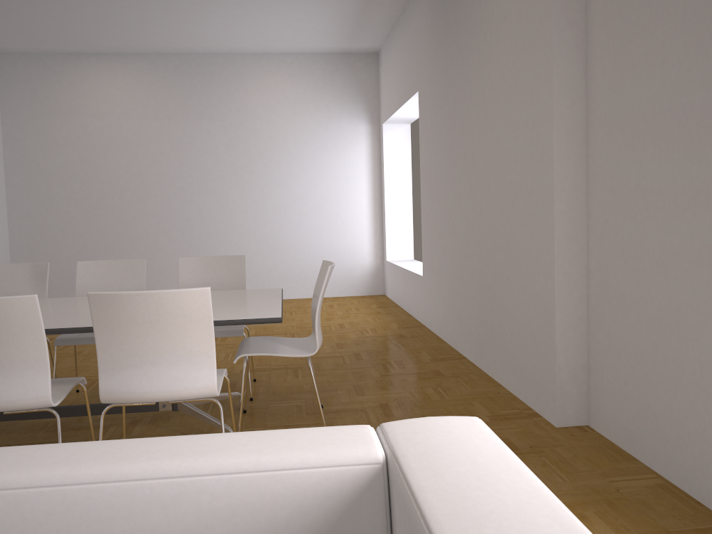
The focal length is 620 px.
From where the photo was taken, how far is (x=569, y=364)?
3.36 meters

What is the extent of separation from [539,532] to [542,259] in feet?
9.68

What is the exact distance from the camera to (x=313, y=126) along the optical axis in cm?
883

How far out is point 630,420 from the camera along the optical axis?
2970 millimetres

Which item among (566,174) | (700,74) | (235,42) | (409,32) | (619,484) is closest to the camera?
(700,74)

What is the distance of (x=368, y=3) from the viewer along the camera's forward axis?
22.2 feet

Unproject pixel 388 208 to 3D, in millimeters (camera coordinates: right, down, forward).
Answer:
(461, -644, 8792)

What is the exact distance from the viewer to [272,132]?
8.76m

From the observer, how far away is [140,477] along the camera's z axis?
86 cm

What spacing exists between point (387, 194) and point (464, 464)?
8024 millimetres

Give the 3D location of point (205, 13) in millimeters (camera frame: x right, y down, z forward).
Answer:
(-1692, -2704, 6930)

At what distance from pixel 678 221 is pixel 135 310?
2235 mm

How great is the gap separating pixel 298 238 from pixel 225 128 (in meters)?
1.85

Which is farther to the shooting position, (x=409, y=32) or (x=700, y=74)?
(x=409, y=32)

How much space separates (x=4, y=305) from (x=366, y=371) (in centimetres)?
282

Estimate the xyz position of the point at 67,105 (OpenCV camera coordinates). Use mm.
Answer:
(-3945, -2031, 8418)

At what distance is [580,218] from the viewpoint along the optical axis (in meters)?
3.32

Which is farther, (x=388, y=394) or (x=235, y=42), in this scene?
(x=235, y=42)

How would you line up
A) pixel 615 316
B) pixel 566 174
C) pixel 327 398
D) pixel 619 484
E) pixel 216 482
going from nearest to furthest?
pixel 216 482 < pixel 619 484 < pixel 615 316 < pixel 566 174 < pixel 327 398

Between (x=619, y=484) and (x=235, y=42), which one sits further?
(x=235, y=42)

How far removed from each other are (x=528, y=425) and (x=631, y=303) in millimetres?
940

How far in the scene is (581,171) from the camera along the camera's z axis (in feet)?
10.8

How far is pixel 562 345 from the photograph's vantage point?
3.35 metres
